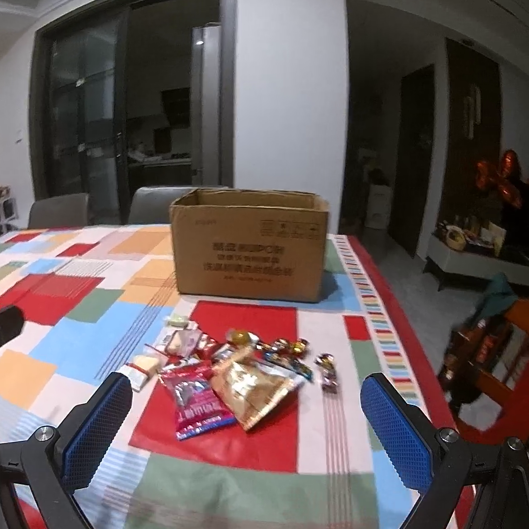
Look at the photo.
Prompt: Find the true width of the cardboard box located at (241,243). (Unit: meters) Number only.
Response: 0.228

Prompt: For the gold packet located at (251,393) and the cardboard box located at (241,243), whose distance to the camera is larger?
Response: cardboard box

